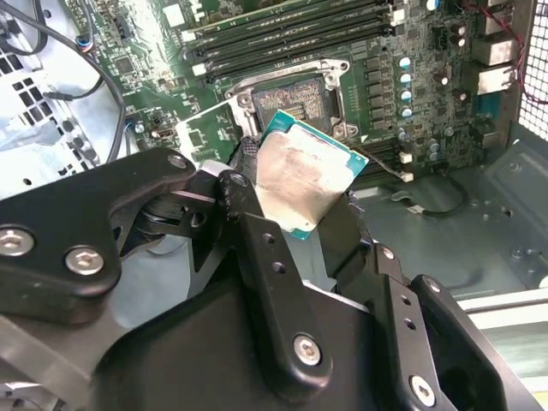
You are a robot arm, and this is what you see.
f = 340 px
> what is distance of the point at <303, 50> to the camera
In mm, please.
approximately 258 millimeters
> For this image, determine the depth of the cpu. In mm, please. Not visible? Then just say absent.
approximately 145 millimeters
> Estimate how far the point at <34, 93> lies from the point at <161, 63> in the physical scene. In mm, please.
approximately 113 millimeters
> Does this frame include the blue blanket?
no
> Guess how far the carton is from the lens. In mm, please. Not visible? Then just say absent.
absent
